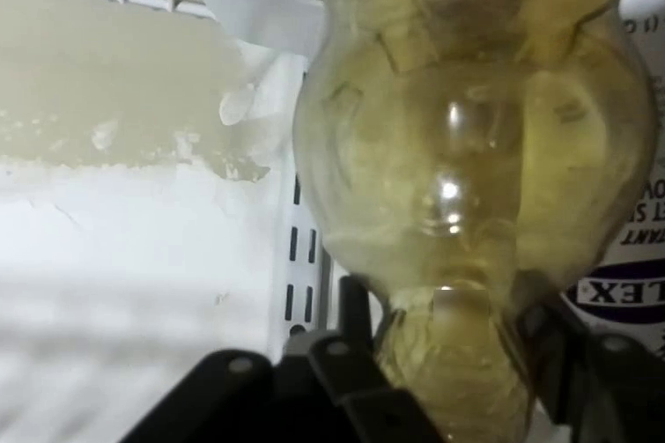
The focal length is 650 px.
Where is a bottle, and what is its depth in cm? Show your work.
Location: (464, 151)
Edges: (302, 188), (642, 188)
Apparent size = 642 − 302 = 340 px
Real size ≈ 7.6 cm
Distance from the camera = focal length × real size ÷ apparent size = 650 × 7.6 ÷ 340 = 14.5 cm
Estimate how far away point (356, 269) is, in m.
0.15
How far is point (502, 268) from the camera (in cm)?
13.8
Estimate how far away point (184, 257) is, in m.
0.34
